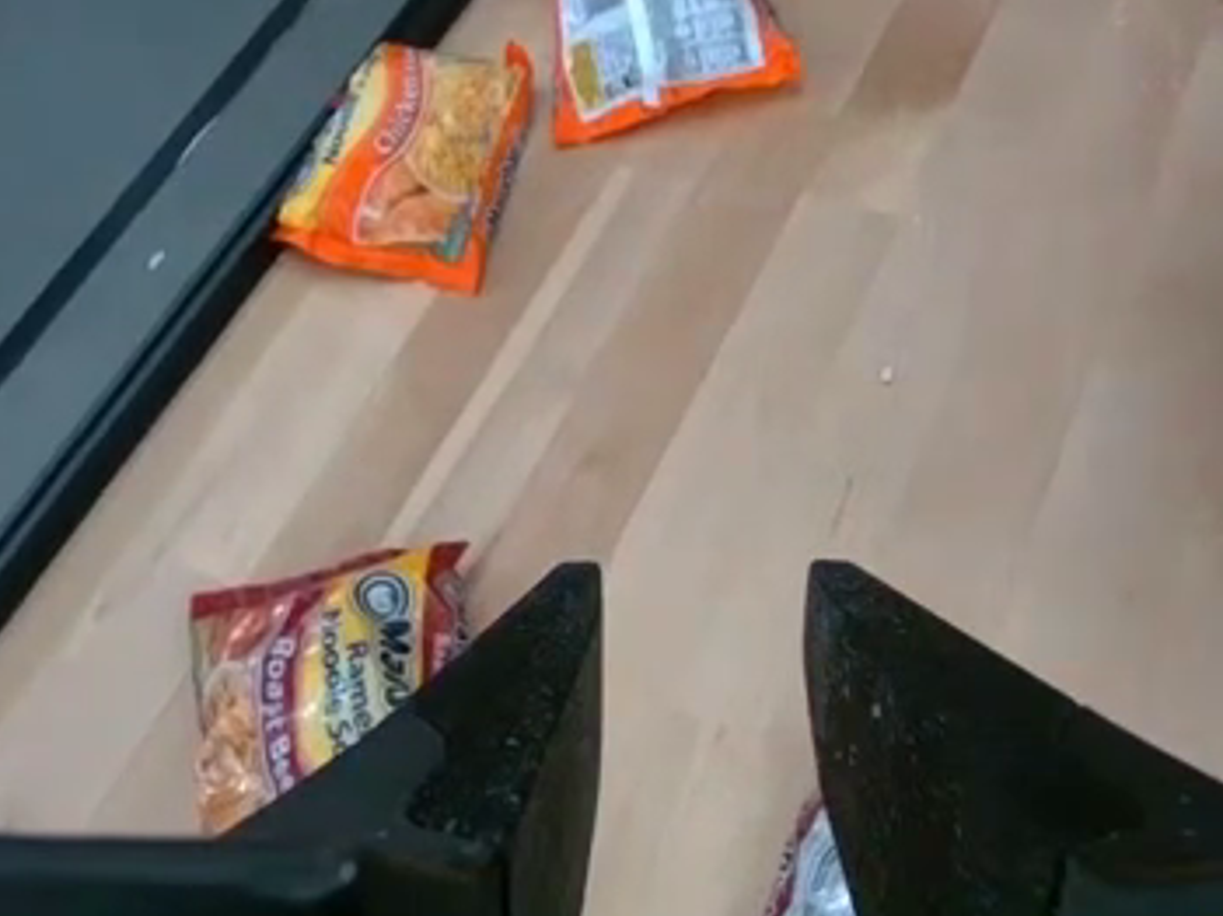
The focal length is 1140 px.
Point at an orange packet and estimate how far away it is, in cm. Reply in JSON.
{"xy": [393, 204], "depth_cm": 53.4}
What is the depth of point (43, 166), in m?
2.123
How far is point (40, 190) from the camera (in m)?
2.086
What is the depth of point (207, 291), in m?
0.549
